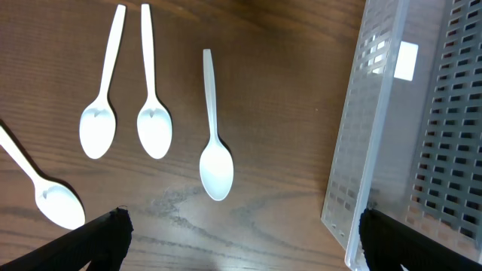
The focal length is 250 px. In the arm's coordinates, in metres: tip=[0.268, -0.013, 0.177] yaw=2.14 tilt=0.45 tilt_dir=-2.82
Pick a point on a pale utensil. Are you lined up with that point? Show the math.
Pale utensil: pixel (216, 168)
Going straight down, the gripper lands at: (223, 162)
Error right in the image ≈ -0.008 m
Error up in the image ≈ -0.008 m
Image right, in the arm's axes = (cos(yaw), sin(yaw)) = (cos(2.14), sin(2.14)) = (-0.539, 0.842)
Image up, in the arm's axes = (-sin(yaw), cos(yaw)) = (-0.842, -0.539)
Move = error right × image right + error up × image up = -0.008 × (-0.539, 0.842) + (-0.008) × (-0.842, -0.539) = (0.011, -0.002) m
Goal = tip + move = (0.268, -0.013) + (0.011, -0.002) = (0.279, -0.015) m
Distance to move = √(0.011² + (-0.002)²) = 0.011 m
Lined up (within 0.02 m)? 0.011 < 0.02, so yes
